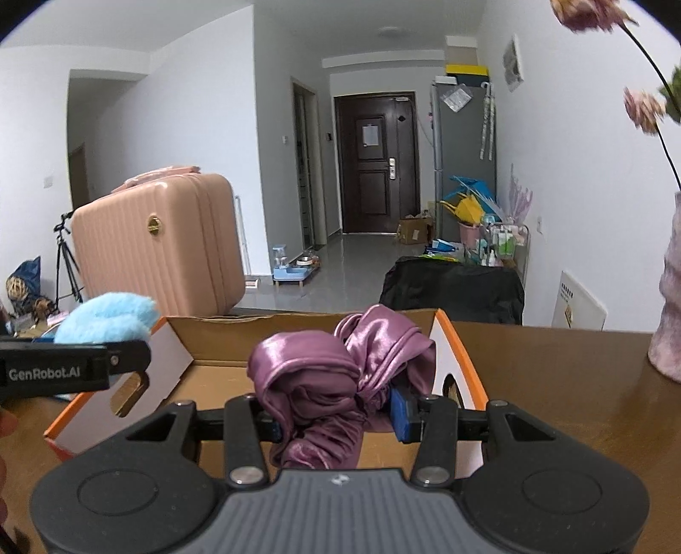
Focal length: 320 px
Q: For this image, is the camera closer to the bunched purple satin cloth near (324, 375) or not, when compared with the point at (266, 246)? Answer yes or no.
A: Yes.
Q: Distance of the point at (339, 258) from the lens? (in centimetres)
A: About 363.0cm.
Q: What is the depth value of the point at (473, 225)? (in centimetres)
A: About 219.4cm.
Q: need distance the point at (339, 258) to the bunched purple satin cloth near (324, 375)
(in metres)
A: About 3.570m.
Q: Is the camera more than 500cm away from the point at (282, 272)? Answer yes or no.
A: No.
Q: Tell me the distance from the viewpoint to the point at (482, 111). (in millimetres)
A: About 2159mm.
